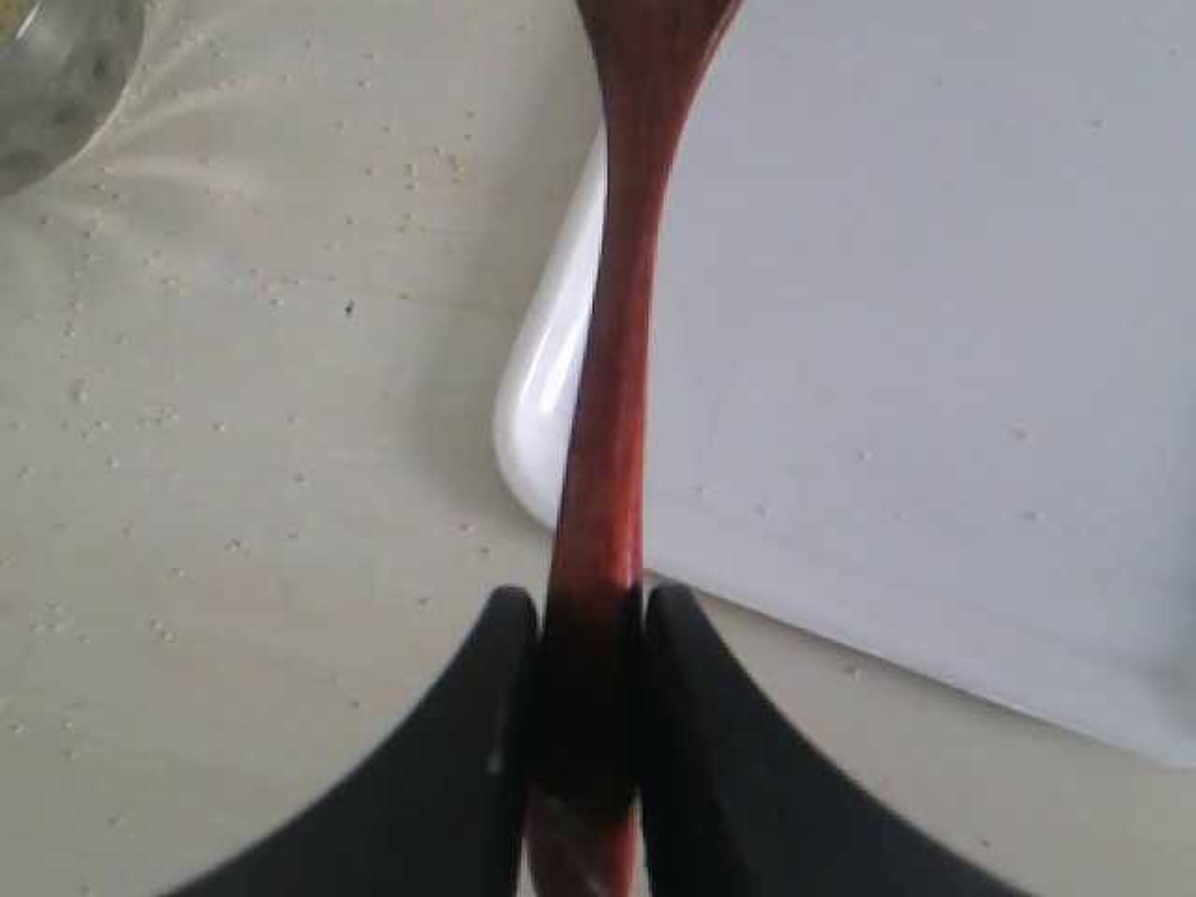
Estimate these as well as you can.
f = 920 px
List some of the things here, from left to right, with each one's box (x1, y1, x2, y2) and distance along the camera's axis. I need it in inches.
- shiny metal bowl: [0, 0, 144, 198]; 9.4 in
- white plastic tray: [495, 0, 1196, 764]; 9.2 in

